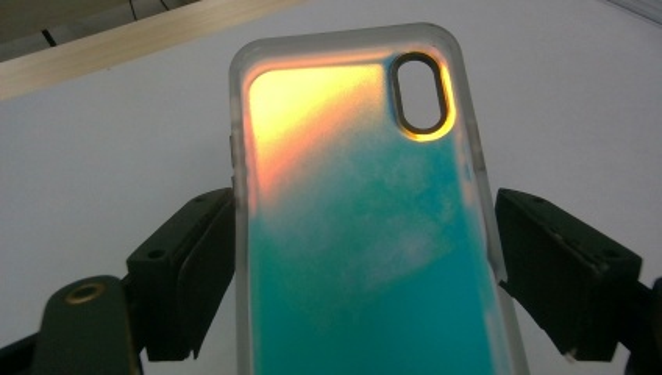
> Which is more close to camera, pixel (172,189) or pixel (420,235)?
Pixel (420,235).
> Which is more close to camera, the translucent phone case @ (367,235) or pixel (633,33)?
The translucent phone case @ (367,235).
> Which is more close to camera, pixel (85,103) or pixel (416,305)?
Pixel (416,305).
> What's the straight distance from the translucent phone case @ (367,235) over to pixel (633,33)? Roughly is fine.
0.28 metres.
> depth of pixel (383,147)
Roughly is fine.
0.09 metres.
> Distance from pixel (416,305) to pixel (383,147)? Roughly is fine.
0.04 metres.
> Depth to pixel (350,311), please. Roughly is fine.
0.08 metres.
